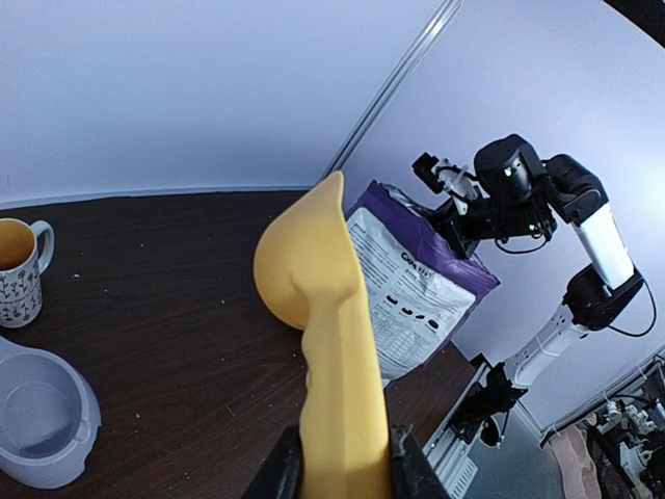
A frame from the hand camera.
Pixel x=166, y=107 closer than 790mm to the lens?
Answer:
yes
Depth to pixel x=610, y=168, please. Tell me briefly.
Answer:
Looking through the camera, pixel x=610, y=168 is about 632mm away.
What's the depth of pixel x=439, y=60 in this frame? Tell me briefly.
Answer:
Seen from the camera, pixel x=439, y=60 lies at a depth of 836mm.
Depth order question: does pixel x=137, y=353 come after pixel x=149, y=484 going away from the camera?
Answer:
yes
